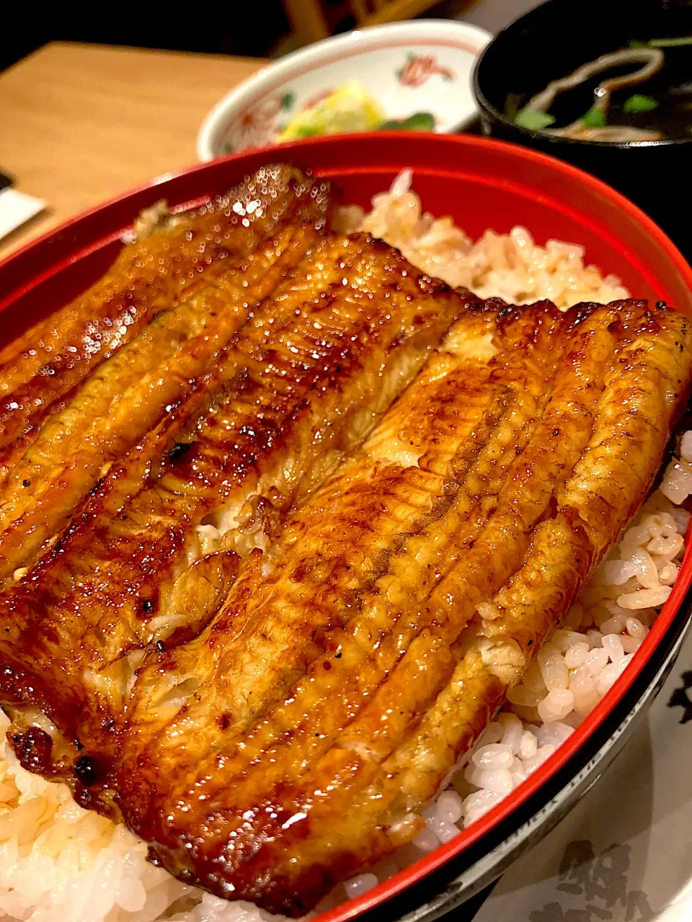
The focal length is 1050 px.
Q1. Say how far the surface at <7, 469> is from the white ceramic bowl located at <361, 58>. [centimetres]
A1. About 25.1 cm apart.

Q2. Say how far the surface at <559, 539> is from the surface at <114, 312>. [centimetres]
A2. About 13.6 cm apart.

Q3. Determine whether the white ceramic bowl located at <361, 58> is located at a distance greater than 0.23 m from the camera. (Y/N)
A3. Y.

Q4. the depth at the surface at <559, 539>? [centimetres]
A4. Roughly 23.2 cm.

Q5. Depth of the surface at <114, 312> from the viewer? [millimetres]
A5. Roughly 287 mm.

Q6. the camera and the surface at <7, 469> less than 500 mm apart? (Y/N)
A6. Y.

